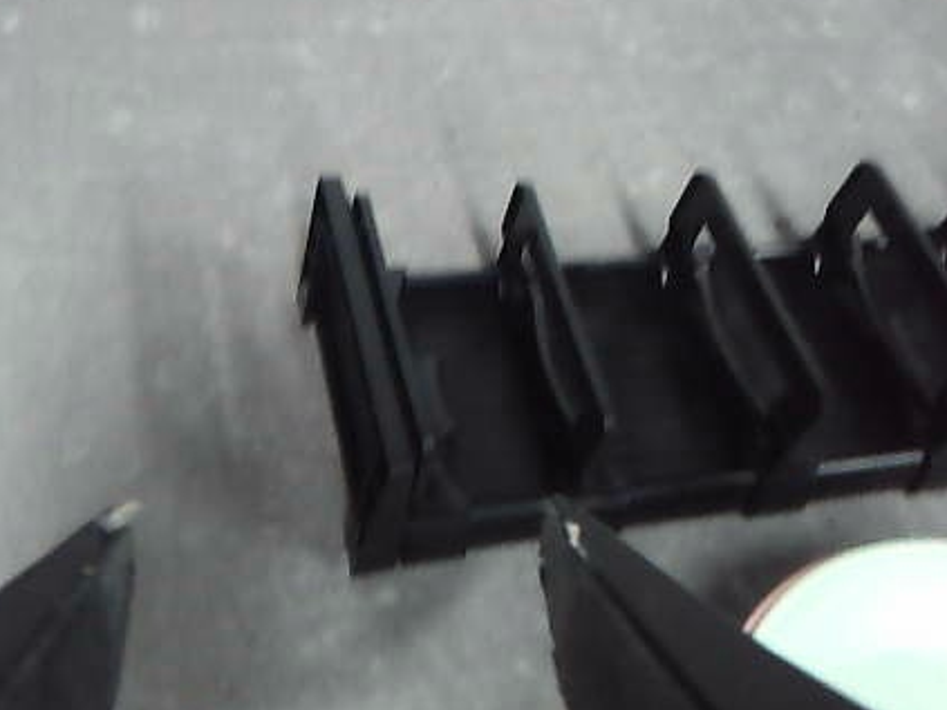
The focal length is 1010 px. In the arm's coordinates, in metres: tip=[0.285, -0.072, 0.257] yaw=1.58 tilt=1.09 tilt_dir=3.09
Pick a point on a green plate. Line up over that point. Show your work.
Green plate: pixel (905, 646)
Where the gripper would land: below the picture
Error right in the picture: about 0.224 m
Error up in the picture: about 0.086 m
Picture right, in the arm's axes = (cos(yaw), sin(yaw)) = (cos(1.58), sin(1.58)) = (-0.009, 1.000)
Picture up, in the arm's axes = (-sin(yaw), cos(yaw)) = (-1.000, -0.009)
Move = error right * picture right + error up * picture up = 0.224 * (-0.009, 1.000) + 0.086 * (-1.000, -0.009) = (-0.088, 0.223) m
Target = tip + move = (0.285, -0.072) + (-0.088, 0.223) = (0.197, 0.151) m
Distance to move = sqrt((-0.088)^2 + 0.223^2) = 0.240 m
Lined up already (within 0.02 m)? 0.240 >= 0.02, so no
